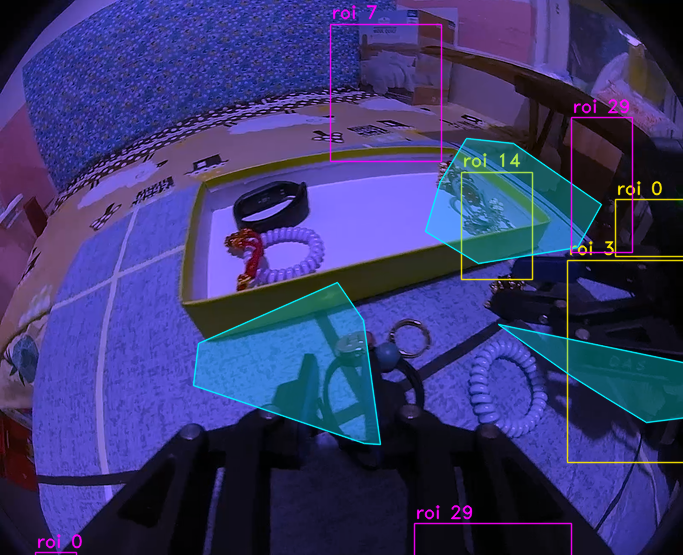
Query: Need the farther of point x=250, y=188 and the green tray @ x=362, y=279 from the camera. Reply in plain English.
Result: Point x=250, y=188 lies farther out.
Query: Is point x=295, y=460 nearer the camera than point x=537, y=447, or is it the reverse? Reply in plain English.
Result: Point x=295, y=460 is the nearer one.
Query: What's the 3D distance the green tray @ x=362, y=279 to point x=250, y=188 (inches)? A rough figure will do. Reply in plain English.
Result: Estimated: 6 inches.
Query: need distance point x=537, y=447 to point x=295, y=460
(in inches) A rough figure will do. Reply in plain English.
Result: 5 inches
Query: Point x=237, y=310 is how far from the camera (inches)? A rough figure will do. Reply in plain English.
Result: 5 inches or so.
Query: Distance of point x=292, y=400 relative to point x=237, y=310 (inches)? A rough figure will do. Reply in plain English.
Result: About 2 inches.
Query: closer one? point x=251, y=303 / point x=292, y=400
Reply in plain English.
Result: It looks like point x=292, y=400 is nearer.
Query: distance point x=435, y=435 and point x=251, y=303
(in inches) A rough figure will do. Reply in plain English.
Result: It comes to 4 inches.
